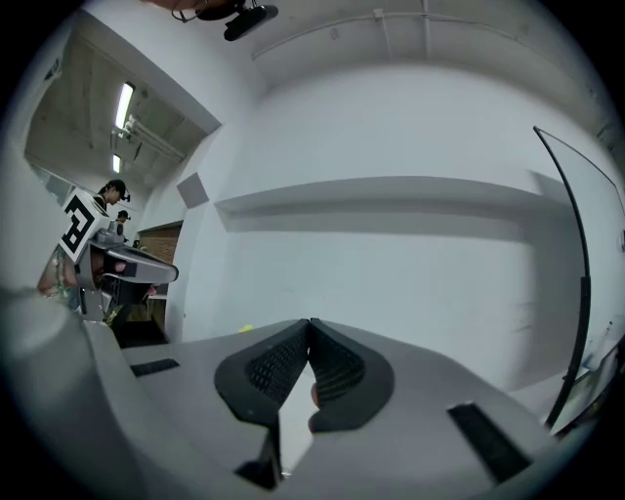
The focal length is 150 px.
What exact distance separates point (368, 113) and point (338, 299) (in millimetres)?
916

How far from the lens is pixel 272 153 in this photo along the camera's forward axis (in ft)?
2.412

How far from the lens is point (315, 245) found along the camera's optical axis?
0.679 m

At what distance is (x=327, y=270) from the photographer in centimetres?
62.8

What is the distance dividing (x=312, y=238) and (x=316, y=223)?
80 mm

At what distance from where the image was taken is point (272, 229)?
80.0 centimetres

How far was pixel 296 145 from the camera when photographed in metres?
0.681

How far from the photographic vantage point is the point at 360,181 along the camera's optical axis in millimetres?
520

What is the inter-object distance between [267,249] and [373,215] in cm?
56.4

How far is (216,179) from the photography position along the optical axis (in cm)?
83.3

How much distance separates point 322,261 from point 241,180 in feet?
2.198

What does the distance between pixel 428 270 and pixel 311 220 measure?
1.840 feet

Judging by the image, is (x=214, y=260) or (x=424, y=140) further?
(x=214, y=260)

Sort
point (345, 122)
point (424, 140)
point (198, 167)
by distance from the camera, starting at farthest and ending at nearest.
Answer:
1. point (198, 167)
2. point (345, 122)
3. point (424, 140)

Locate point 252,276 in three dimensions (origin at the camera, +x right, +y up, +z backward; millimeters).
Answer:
(-342, -166, -771)

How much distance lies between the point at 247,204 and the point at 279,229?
285 mm

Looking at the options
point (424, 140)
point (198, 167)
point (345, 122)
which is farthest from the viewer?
point (198, 167)

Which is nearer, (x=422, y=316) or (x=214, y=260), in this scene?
(x=422, y=316)

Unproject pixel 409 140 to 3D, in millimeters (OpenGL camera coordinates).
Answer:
(393, 440, -462)

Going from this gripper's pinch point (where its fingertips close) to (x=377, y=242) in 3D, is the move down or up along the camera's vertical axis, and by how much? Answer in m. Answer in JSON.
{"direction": "up", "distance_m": 0.071}

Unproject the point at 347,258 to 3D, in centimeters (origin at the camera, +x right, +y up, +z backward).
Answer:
(14.0, -4.8, -61.1)

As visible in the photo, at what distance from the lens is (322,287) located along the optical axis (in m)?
0.615

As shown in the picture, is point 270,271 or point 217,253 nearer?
point 270,271

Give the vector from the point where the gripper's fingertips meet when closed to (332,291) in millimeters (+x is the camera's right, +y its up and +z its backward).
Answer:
(84, -133, -490)

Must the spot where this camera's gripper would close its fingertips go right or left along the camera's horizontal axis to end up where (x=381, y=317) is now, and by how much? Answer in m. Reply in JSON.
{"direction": "right", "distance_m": 0.264}

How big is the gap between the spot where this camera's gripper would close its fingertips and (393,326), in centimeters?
54.0

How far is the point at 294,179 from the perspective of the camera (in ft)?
2.025
